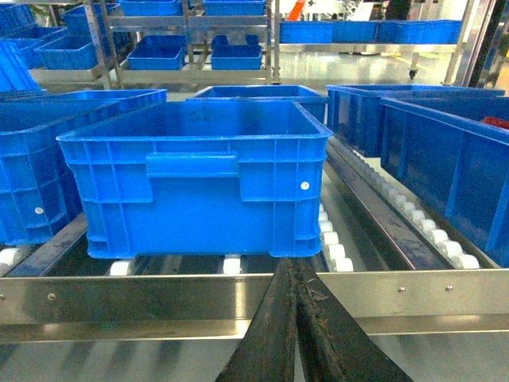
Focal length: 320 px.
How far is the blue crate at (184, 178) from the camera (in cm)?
38.6
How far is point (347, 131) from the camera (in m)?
1.003
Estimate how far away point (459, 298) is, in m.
0.381
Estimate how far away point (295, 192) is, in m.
0.384
